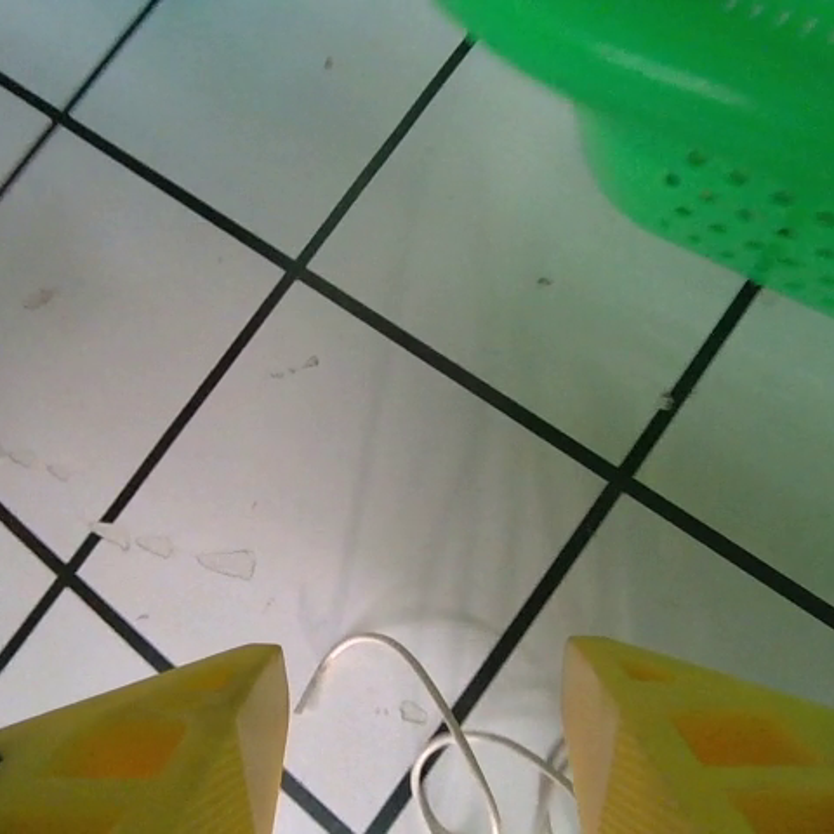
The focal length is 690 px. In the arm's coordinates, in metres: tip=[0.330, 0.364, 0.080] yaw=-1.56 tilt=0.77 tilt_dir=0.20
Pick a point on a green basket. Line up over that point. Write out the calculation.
Green basket: pixel (779, 138)
Going straight down, the gripper lands at: (471, 659)
Error right in the picture ~ 0.045 m
Error up in the picture ~ 0.054 m
Picture right, in the arm's axes = (cos(yaw), sin(yaw)) = (cos(-1.56), sin(-1.56)) = (0.011, -1.000)
Picture up, in the arm's axes = (-sin(yaw), cos(yaw)) = (1.000, 0.011)
Move = error right * picture right + error up * picture up = 0.045 * (0.011, -1.000) + 0.054 * (1.000, 0.011) = (0.054, -0.044) m
New position = tip + move = (0.330, 0.364) + (0.054, -0.044) = (0.384, 0.320) m
Length of the move = sqrt(0.054**2 + (-0.044)**2) = 0.070 m
Lined up before moving (within 0.02 m)? 0.070 >= 0.02, so no
